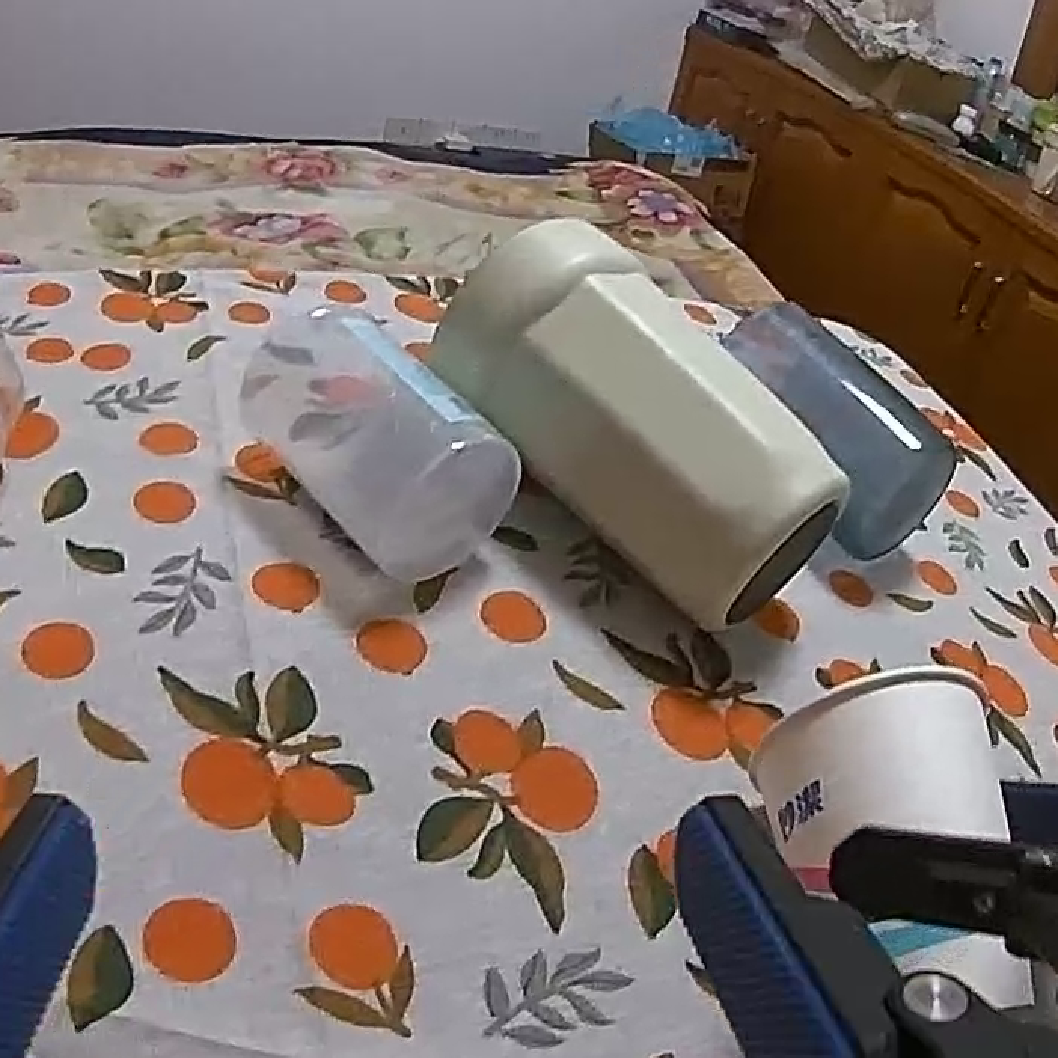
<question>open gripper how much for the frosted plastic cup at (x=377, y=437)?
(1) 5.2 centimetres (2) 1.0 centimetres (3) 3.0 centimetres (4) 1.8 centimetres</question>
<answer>(1)</answer>
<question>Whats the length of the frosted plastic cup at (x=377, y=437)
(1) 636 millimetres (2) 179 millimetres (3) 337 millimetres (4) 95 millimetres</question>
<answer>(4)</answer>
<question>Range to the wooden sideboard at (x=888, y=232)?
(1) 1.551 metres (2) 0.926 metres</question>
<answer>(1)</answer>
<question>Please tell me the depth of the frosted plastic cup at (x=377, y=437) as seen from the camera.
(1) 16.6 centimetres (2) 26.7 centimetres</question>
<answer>(2)</answer>
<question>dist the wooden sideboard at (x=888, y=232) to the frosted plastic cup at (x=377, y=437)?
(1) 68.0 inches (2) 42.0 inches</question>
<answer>(1)</answer>
